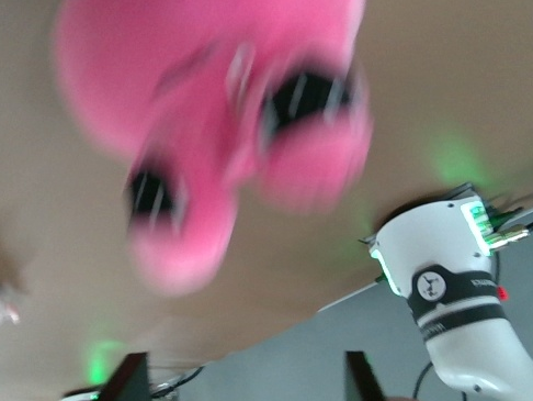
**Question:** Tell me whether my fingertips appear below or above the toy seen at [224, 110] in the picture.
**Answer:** below

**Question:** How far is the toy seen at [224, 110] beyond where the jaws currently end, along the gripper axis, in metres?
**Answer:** 0.024 metres

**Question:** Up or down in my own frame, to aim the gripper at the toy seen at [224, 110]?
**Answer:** up

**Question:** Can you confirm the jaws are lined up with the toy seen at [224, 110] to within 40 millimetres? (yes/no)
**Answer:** no

